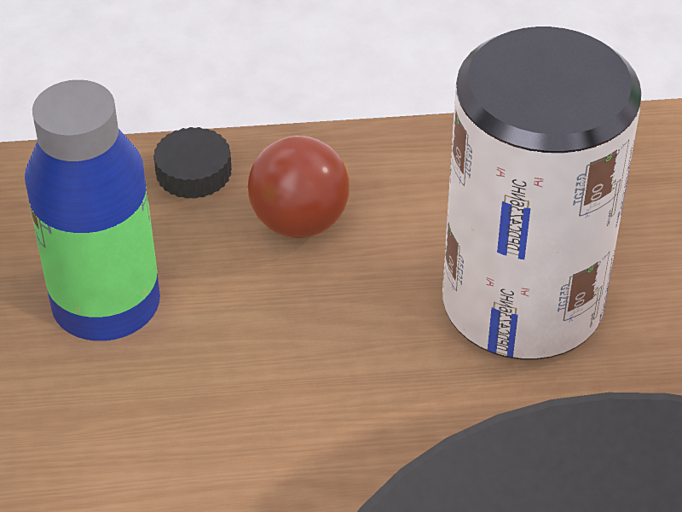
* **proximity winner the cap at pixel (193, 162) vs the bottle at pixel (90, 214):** The bottle
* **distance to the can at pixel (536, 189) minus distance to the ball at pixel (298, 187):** -8.9 centimeters
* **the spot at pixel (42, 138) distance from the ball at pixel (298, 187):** 11.8 centimeters
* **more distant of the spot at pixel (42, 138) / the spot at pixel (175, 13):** The spot at pixel (175, 13)
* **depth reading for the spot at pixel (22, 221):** 70.1 centimeters
